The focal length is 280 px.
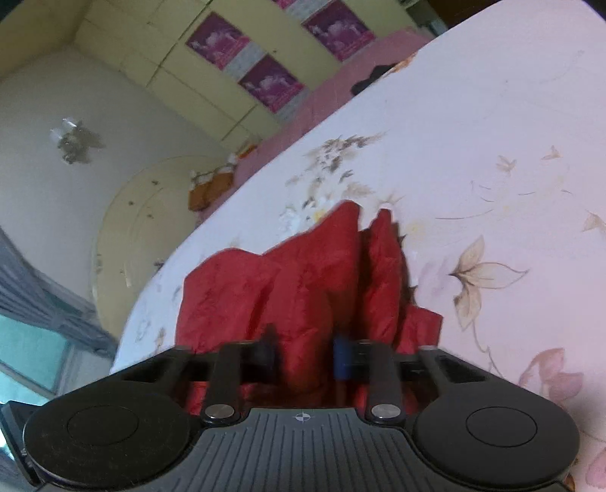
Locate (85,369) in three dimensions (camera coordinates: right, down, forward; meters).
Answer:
(-1.134, 0.535, 1.075)

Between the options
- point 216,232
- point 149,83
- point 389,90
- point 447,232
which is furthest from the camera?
point 149,83

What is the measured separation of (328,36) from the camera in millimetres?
1713

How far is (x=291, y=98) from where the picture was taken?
2185 mm

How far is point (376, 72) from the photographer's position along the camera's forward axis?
0.930 metres

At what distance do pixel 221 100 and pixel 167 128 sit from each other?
543 millimetres

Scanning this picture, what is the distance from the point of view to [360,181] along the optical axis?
329 millimetres

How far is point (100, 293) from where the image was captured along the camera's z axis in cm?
122.1

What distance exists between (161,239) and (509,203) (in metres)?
1.831

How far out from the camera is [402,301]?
0.620ft

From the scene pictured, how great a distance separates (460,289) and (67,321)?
1.546 m

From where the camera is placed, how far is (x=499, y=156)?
0.635ft

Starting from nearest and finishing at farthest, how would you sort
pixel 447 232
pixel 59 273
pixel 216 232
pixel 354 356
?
pixel 354 356 → pixel 447 232 → pixel 216 232 → pixel 59 273

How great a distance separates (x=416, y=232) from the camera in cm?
22.9

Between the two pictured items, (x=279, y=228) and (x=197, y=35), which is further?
(x=197, y=35)

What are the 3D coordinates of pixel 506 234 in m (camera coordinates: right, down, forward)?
(0.141, -0.022, 0.165)

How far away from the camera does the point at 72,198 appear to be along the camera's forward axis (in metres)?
1.288

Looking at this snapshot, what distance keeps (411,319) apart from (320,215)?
0.691ft

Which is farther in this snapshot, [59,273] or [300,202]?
[59,273]

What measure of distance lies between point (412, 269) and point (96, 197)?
1.915 metres

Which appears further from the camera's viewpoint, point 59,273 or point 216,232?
point 59,273

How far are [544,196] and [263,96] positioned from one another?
8.330 feet

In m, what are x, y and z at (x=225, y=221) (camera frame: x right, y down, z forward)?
(-0.185, -0.102, 0.634)
